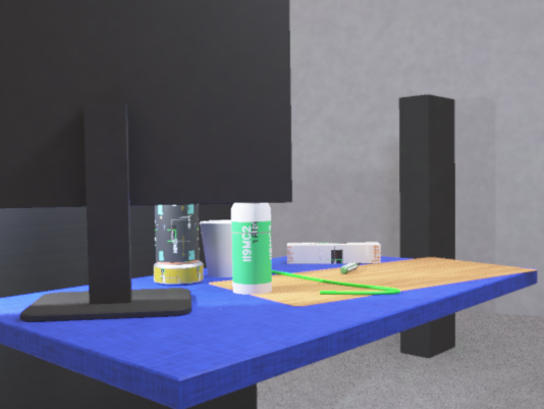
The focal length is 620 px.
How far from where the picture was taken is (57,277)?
1.26 meters

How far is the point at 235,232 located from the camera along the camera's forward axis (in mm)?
952

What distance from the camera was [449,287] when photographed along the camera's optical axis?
3.257 feet

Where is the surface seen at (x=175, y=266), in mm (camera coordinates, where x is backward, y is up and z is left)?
(-1032, -104, 161)

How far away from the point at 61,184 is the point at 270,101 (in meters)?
0.31

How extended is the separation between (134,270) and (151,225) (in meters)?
0.11

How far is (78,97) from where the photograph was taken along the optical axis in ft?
2.77

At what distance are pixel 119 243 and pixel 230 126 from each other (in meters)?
0.22

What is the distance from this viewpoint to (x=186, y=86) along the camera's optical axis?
866 millimetres

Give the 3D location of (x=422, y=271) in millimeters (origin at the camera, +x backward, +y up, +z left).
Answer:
(-1157, -125, -278)

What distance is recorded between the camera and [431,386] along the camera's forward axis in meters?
2.50

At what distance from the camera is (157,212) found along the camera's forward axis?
3.423ft

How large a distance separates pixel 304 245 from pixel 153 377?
29.40 inches

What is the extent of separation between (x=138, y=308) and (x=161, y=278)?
9.38 inches

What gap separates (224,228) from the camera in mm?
1107

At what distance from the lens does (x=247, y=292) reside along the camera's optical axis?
0.95m

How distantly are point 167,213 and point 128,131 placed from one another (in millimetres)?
211

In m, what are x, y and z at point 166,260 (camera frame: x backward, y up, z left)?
(-1.035, -0.094, 0.177)
